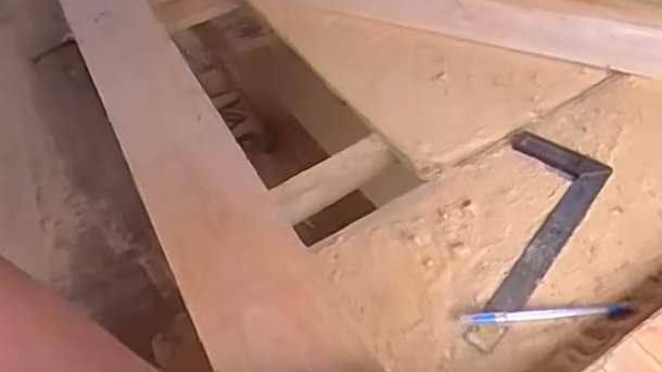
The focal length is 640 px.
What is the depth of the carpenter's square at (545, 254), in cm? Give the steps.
Edge pixels: (587, 155), (470, 343)
Real size across the line of sight ≈ 21.7 cm
Size in pixels = √((587 - 470)² + (343 - 155)²) = 221 px
Depth = focal length × real size / size in pixels = 640 × 21.7 / 221 = 62.8 cm
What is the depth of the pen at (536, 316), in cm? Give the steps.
Edge pixels: (459, 320), (633, 308)
Real size across the line of sight ≈ 15.2 cm
Size in pixels = √((633 - 459)² + (320 - 308)²) = 174 px
Depth = focal length × real size / size in pixels = 640 × 15.2 / 174 = 55.9 cm
